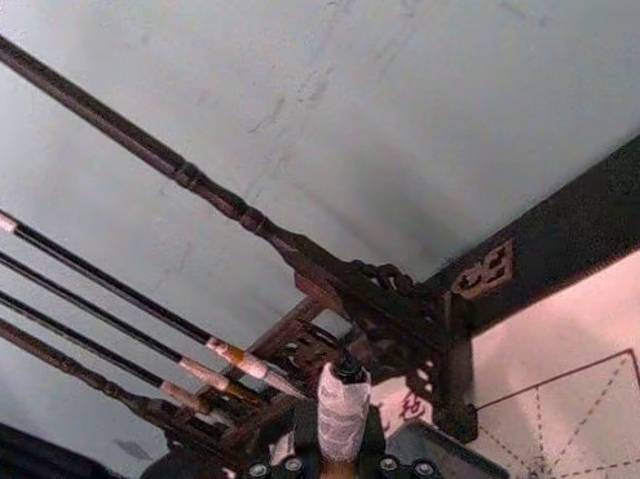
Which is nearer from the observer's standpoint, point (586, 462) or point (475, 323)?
point (586, 462)

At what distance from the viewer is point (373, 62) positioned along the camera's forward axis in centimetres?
31.7

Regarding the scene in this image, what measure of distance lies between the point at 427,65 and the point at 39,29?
0.262 meters

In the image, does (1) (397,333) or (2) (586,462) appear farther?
(1) (397,333)

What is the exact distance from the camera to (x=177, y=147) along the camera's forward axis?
0.393 metres

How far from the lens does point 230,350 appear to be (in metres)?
0.331

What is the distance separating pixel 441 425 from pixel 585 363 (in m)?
0.080

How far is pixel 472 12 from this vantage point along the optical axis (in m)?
0.285

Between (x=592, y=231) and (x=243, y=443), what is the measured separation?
0.338 m

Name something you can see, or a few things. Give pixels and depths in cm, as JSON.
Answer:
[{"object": "white-capped handle", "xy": [341, 418], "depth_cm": 14.0}]

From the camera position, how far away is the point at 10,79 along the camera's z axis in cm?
38.3

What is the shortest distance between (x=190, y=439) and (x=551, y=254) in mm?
325

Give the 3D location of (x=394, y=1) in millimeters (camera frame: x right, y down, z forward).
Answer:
(42, -134, 291)

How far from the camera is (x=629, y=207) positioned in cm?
27.6

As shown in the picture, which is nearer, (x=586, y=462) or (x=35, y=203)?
(x=586, y=462)

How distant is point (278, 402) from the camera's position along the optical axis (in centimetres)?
37.6

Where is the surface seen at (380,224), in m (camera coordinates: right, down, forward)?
(0.048, -0.012, 0.403)

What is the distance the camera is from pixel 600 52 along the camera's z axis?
28.5 centimetres
